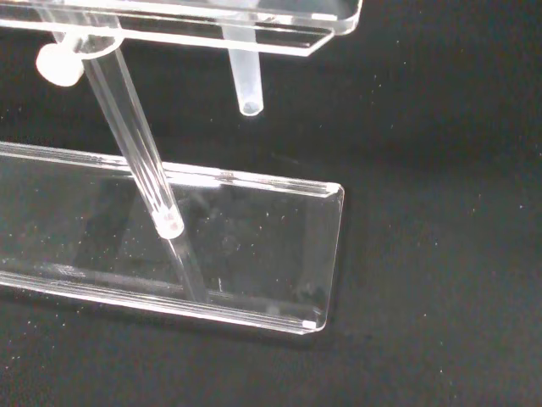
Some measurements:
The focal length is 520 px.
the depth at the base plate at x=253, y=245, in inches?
~12.0 inches

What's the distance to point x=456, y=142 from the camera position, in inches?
~13.6 inches

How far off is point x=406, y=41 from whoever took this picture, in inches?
~15.9 inches

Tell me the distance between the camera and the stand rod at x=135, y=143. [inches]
~9.4 inches

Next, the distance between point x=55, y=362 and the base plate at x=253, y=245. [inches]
~4.8 inches

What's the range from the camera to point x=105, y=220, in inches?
~12.5 inches

